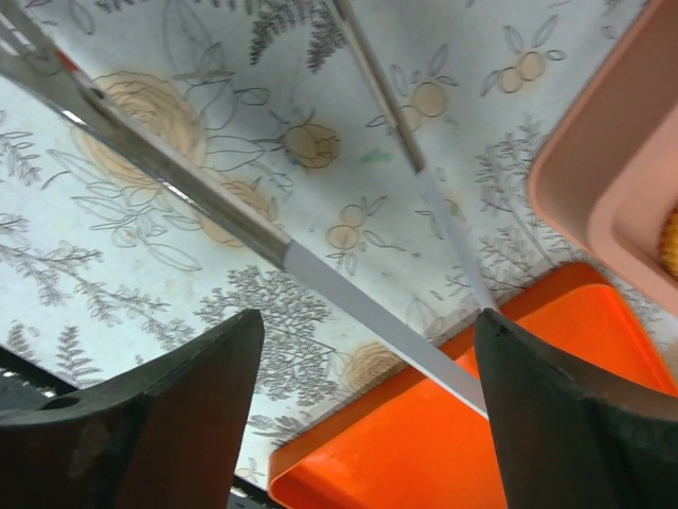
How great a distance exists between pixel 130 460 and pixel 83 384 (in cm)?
16.5

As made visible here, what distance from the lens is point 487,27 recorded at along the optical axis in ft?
0.483

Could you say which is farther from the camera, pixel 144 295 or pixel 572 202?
pixel 144 295

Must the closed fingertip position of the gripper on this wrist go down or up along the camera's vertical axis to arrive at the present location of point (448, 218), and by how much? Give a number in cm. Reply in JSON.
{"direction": "up", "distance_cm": 3.4}

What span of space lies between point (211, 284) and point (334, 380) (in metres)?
0.077

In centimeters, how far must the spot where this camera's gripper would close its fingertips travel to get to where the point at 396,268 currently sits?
4.9

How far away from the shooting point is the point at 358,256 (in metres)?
0.189

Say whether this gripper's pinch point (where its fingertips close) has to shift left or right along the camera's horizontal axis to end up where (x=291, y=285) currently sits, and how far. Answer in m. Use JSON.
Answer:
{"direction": "left", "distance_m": 0.028}

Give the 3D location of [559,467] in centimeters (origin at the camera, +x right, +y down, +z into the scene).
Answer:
(4.0, 3.9, 8.0)

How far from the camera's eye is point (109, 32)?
0.466 feet

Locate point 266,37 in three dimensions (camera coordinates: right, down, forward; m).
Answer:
(-0.023, -0.068, 0.145)

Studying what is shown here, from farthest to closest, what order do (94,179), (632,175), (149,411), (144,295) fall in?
(144,295) → (94,179) → (632,175) → (149,411)

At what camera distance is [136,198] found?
17.0 cm

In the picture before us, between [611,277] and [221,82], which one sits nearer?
[221,82]

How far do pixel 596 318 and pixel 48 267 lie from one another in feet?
0.787

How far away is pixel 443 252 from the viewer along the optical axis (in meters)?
0.191

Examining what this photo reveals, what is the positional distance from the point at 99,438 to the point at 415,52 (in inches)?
5.45

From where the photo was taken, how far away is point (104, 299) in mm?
191

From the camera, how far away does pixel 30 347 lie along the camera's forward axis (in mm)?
200

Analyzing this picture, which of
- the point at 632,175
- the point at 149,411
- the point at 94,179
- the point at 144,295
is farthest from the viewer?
the point at 144,295

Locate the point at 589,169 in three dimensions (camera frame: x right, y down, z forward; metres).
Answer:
(0.084, -0.029, 0.148)

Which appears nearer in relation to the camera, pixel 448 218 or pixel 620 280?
pixel 448 218

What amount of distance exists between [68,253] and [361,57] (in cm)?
13.0

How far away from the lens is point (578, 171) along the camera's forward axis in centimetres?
15.2

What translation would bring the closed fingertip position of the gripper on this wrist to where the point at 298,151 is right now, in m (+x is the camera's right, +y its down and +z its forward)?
(-0.023, -0.057, 0.016)

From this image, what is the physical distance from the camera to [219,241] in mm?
181

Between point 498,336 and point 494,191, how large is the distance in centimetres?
7.8
